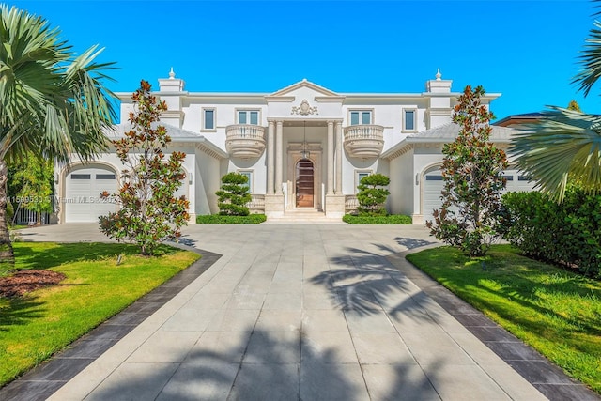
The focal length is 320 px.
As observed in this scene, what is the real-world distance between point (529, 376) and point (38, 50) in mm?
8046

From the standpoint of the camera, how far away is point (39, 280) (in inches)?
228

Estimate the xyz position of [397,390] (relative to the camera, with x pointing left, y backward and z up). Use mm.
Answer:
(-832, -2701, -1623)

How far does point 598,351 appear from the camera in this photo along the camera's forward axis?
335cm

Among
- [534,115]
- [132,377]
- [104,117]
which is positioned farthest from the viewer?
[534,115]

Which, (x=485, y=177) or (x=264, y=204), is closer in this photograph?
(x=485, y=177)

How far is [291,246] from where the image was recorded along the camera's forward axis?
33.4 ft

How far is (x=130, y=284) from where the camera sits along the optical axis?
5773 millimetres

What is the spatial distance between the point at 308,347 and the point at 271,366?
545 mm

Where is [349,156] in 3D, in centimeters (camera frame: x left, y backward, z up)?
(-351, -2250, 315)

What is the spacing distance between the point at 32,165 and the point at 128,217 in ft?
41.9

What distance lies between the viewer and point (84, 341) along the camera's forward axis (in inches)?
143

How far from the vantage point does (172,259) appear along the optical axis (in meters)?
7.92

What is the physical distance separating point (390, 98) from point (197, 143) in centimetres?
1403

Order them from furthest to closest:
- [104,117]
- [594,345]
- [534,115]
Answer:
[534,115]
[104,117]
[594,345]

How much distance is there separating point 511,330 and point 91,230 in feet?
54.1

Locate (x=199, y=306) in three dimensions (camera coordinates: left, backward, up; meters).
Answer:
(1.53, -4.80, -1.61)

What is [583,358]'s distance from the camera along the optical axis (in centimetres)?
321

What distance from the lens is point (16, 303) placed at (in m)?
4.71

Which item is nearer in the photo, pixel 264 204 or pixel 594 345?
pixel 594 345

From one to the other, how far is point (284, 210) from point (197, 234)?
8.34m

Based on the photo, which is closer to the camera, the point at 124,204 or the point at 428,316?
the point at 428,316

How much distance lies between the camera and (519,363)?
3193 mm
